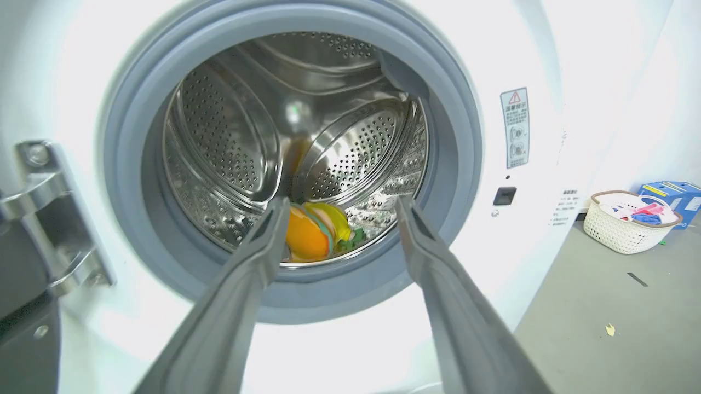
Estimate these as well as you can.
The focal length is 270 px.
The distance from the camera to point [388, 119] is 24.4 in.
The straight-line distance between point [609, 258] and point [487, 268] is 40.0 in.
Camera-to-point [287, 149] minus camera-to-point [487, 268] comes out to 10.4 in.
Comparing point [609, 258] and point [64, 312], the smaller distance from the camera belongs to point [64, 312].
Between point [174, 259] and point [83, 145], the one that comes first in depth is point [83, 145].
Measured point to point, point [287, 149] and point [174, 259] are 14.8 in apart.
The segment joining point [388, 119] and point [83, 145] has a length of 21.0 in.
